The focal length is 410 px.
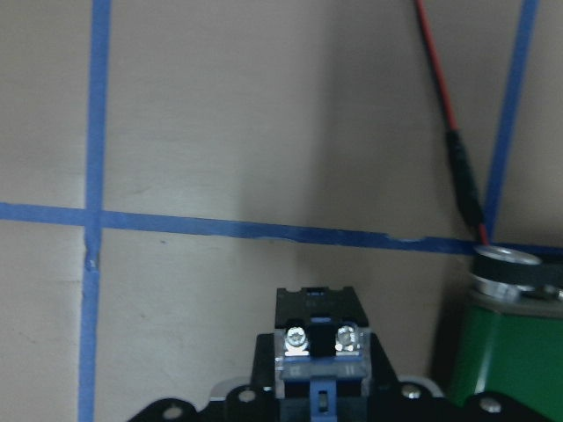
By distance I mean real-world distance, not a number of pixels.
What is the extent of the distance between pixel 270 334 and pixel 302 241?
0.11 metres

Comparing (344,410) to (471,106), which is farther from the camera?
(471,106)

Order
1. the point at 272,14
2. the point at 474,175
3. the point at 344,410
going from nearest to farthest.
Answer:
1. the point at 344,410
2. the point at 272,14
3. the point at 474,175

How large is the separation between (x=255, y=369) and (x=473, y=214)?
18.1cm

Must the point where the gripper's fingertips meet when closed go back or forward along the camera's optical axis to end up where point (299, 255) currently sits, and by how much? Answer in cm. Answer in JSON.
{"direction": "forward", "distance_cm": 9.0}

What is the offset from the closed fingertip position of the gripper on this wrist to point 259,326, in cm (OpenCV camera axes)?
(-2.8, 1.4, 9.5)

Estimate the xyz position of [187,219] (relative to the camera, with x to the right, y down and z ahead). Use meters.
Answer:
(-0.057, 0.004, 0.242)

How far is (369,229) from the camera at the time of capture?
251 mm

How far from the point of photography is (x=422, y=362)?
26.4 centimetres

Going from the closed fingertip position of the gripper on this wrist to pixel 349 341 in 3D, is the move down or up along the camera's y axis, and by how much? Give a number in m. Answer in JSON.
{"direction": "up", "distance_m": 0.018}

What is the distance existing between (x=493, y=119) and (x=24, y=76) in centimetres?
27.0

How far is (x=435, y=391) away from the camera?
0.11 meters

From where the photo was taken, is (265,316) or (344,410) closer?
(344,410)

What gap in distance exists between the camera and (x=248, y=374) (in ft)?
0.85

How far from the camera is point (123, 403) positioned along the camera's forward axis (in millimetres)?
257

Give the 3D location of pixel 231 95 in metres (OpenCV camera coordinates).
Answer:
(-0.030, -0.067, 0.233)

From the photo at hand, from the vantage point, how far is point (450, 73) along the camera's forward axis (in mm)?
240

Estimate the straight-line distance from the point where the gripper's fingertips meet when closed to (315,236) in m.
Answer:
0.10

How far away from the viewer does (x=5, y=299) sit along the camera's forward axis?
0.24 metres

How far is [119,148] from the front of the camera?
0.764 ft

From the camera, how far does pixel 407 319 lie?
0.853 ft

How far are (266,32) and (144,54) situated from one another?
0.227 feet

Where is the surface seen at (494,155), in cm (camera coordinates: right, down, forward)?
(12.9, -3.5, 24.9)

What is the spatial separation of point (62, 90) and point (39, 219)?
7.5cm

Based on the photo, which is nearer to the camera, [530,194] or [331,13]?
[331,13]

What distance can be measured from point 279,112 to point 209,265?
0.10 metres

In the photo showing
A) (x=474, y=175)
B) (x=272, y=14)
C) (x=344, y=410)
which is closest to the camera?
(x=344, y=410)
